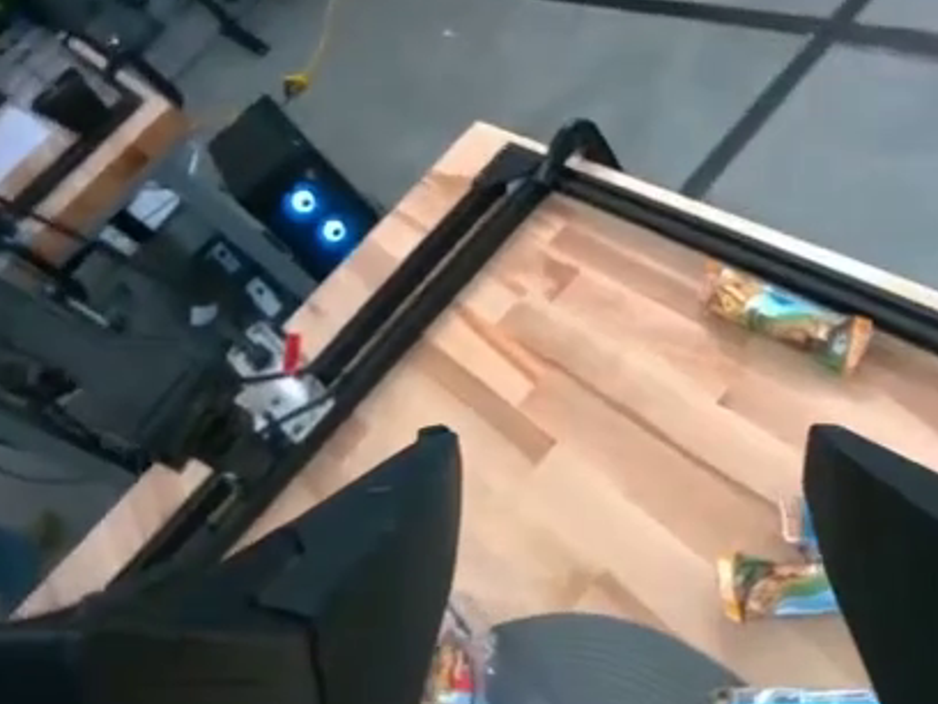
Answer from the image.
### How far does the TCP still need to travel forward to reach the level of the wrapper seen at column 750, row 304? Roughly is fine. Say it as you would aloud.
thirty-nine centimetres

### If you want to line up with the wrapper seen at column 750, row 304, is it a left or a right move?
right

